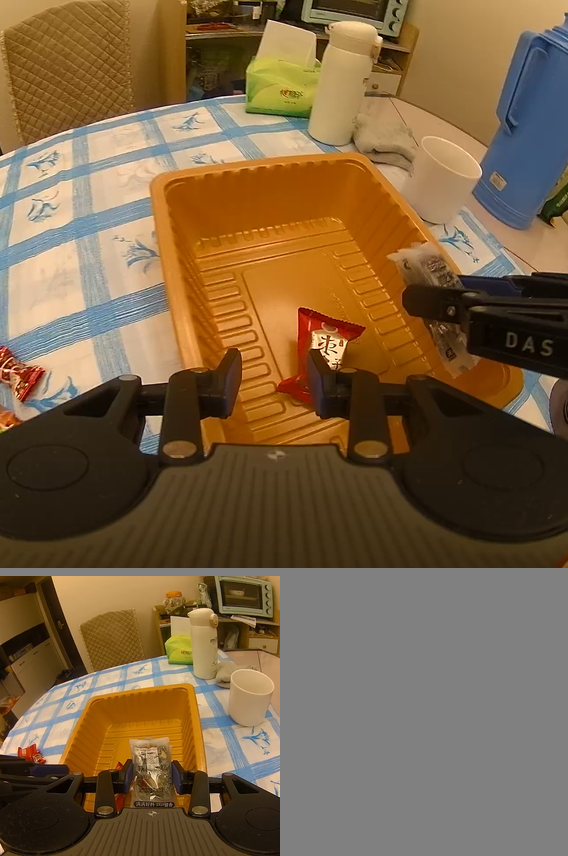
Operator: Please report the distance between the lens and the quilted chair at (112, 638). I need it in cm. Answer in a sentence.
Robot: Its depth is about 108.4 centimeters.
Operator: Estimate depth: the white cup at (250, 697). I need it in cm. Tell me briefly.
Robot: Maybe 21.1 centimeters.
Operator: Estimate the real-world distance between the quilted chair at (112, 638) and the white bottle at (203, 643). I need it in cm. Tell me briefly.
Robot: About 91.7 centimeters, straight-line.
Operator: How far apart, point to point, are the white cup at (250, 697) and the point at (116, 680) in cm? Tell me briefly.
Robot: Around 40.2 centimeters, point to point.
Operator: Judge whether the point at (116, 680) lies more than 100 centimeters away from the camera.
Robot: no
